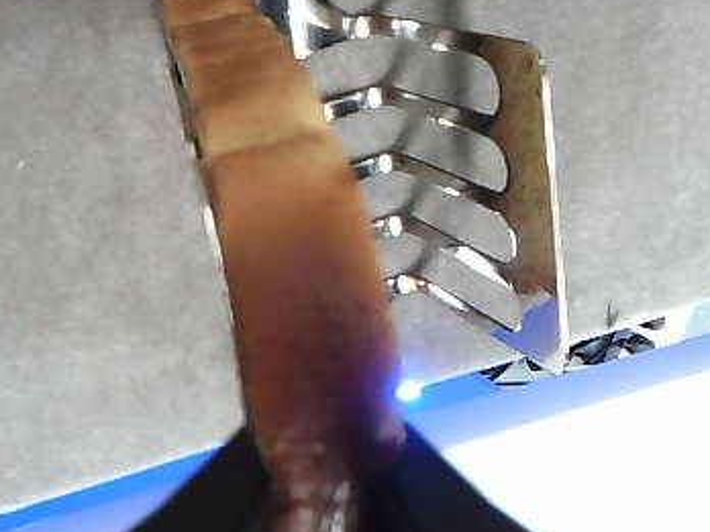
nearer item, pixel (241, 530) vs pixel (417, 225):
pixel (241, 530)
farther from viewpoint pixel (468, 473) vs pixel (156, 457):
pixel (468, 473)
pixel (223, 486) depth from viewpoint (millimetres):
100
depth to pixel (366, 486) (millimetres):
106
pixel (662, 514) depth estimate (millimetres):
350
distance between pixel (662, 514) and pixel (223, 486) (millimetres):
288
